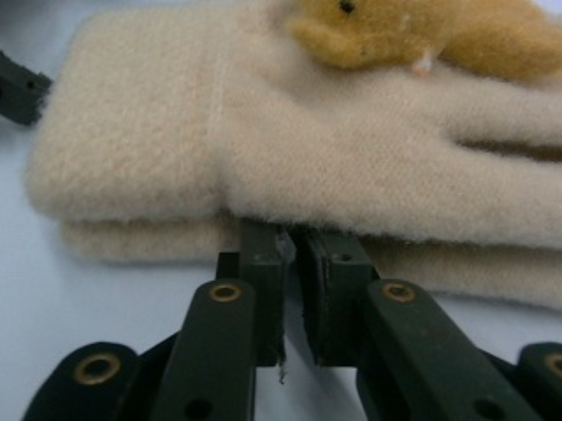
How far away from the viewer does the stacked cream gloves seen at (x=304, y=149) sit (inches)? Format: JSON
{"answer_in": 3.2}
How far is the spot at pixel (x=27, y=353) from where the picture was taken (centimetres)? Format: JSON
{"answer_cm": 10.1}
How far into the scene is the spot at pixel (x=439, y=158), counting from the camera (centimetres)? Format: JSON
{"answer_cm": 8.0}
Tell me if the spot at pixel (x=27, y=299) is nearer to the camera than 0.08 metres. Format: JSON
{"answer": false}
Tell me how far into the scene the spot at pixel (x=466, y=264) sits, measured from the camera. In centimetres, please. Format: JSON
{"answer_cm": 9.3}
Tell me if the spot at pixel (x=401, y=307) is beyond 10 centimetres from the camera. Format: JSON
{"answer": false}
